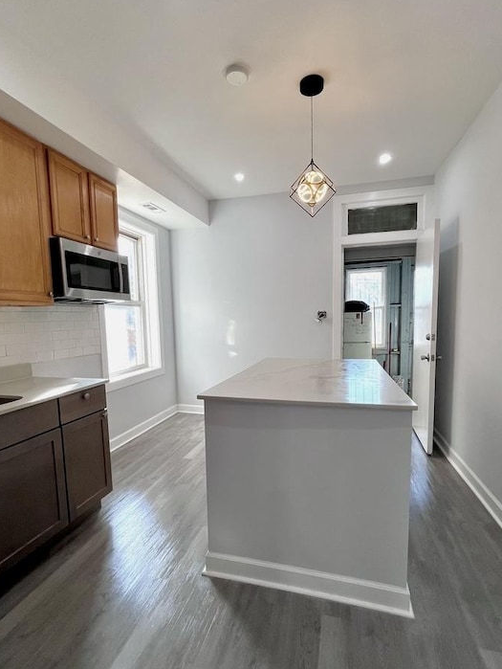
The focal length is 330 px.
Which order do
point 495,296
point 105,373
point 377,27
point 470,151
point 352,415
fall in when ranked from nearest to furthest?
point 352,415, point 377,27, point 495,296, point 470,151, point 105,373

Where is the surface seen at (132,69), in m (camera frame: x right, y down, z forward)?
(-0.69, -1.53, 1.99)

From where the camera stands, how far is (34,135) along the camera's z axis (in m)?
2.05

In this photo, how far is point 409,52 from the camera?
1.90m

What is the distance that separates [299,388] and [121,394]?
2356 millimetres

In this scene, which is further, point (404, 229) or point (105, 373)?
point (404, 229)

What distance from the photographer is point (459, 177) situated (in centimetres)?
280

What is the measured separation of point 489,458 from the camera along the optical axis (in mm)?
2159

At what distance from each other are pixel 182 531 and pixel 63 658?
32.0 inches

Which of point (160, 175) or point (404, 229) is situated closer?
point (160, 175)

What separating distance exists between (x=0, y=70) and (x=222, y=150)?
1657 mm

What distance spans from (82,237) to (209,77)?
1.34m

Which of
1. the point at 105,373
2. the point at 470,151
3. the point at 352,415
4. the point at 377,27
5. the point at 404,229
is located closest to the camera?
the point at 352,415

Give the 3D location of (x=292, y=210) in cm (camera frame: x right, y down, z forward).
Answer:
(48, -144, 394)

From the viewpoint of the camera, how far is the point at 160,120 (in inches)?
98.3

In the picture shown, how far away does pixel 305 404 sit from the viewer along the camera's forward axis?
1.41 m

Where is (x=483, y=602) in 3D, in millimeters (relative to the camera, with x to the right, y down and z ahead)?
(1029, 1189, 1405)

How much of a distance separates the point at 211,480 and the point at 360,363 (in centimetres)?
135

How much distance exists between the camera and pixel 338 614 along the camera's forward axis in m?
1.35

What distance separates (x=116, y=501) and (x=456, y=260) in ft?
10.8

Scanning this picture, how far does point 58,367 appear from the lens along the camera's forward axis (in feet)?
8.45

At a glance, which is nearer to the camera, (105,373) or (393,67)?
(393,67)

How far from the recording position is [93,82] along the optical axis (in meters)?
2.10
